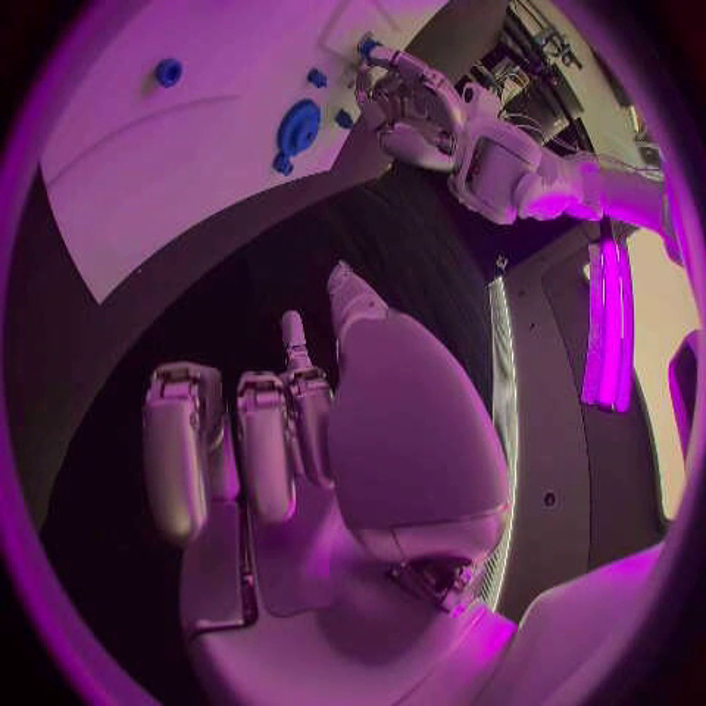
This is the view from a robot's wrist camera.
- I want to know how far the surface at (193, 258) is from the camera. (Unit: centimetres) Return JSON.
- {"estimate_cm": 20.5}
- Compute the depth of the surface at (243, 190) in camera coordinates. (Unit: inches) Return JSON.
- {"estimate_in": 7.6}
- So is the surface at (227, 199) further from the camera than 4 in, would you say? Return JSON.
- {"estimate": true}
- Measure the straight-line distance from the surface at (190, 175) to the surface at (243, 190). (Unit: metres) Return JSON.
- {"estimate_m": 0.084}
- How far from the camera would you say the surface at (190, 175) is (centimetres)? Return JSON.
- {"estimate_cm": 11.7}
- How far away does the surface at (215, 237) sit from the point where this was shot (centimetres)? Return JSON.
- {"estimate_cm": 22.1}
